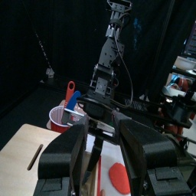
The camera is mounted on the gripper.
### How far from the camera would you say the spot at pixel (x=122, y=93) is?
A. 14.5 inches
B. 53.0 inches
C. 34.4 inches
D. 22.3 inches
C

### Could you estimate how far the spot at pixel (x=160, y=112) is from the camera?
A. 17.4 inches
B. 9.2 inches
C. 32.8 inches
C

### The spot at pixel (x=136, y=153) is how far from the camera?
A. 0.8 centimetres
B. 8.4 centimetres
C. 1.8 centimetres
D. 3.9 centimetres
B

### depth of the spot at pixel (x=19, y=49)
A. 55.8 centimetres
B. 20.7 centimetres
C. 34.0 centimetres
A

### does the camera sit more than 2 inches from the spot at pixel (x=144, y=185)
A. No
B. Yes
B

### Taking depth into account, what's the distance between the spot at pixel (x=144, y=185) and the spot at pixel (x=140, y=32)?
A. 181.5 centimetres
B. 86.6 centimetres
B

